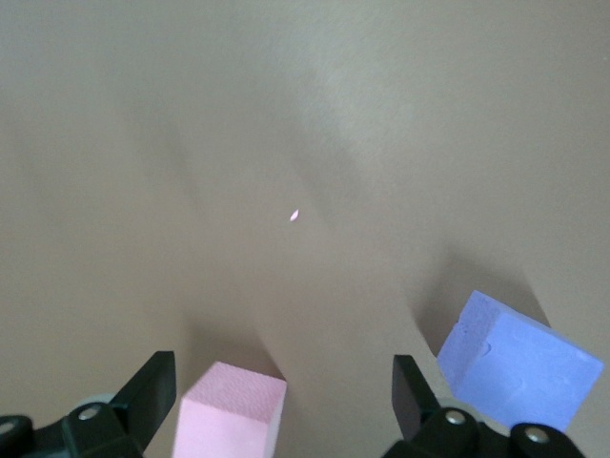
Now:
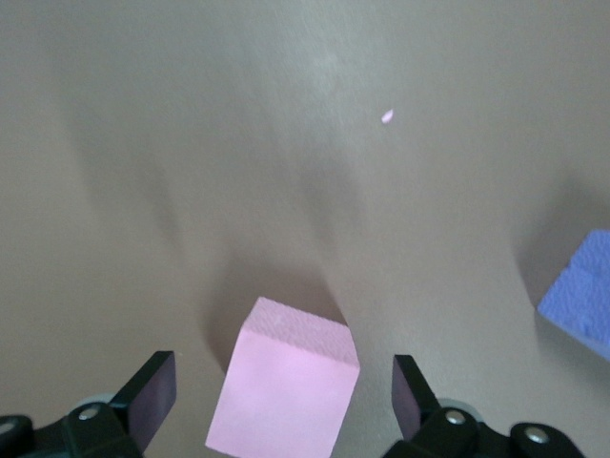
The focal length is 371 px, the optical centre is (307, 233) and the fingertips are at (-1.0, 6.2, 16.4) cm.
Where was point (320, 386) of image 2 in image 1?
[241, 438]
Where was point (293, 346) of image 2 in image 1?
[219, 410]
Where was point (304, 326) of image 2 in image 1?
[241, 387]
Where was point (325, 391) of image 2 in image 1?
[245, 441]
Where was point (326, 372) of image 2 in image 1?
[243, 427]
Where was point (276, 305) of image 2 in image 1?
[227, 368]
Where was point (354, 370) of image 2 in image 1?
[264, 425]
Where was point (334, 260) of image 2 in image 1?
[267, 325]
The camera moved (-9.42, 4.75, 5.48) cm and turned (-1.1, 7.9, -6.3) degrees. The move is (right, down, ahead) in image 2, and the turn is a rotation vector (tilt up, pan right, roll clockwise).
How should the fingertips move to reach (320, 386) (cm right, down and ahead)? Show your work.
In image 1: (241, 438)
Lens distortion: small
With the camera's turn undone = (241, 438) rotated by (1.1, -7.9, 6.3) degrees = (165, 425)
Parallax in x = 165 - 320 = -155 px
Pixels from centre = 165 - 307 = -142 px
Depth = (focal length × move right - pixels from centre × move ahead) / parallax = (371 × (-9.42) - (-142) × 5.48) / (-155) = (-3494.82 - (-778.16)) / (-155) = -2716.66 / (-155) = 17.5 cm
Right of the camera = (x - centre x) × depth / focal length = (320 - 307) × 17.5 / 371 = 0.6 cm
Down from the camera = (y - centre y) × depth / focal length = (386 - 233) × 17.5 / 371 = 7.2 cm
From the fingertips = (right, down, depth) - fingertips = (0.6, 7.2, 17.5) - (-1.0, 6.2, 16.4) = (1.6, 1.0, 1.1) cm
If I closed now, would that point be between the fingertips? maybe
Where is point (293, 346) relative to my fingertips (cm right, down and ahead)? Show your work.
In image 1: (219, 410)
Lens distortion: small
With the camera's turn undone = (219, 410) rotated by (1.1, -7.9, 6.3) degrees = (144, 396)
Parallax in x = 144 - 293 = -149 px
Pixels from centre = 144 - 307 = -163 px
Depth = (focal length × move right - pixels from centre × move ahead) / parallax = (371 × (-9.42) - (-163) × 5.48) / (-149) = (-3494.82 - (-893.24)) / (-149) = -2601.58 / (-149) = 17.5 cm
Right of the camera = (x - centre x) × depth / focal length = (293 - 307) × 17.5 / 371 = -0.7 cm
Down from the camera = (y - centre y) × depth / focal length = (346 - 233) × 17.5 / 371 = 5.3 cm
From the fingertips = (right, down, depth) - fingertips = (-0.7, 5.3, 17.5) - (-1.0, 6.2, 16.4) = (0.3, -0.9, 1.1) cm
If I closed now, would that point be between the fingertips? maybe
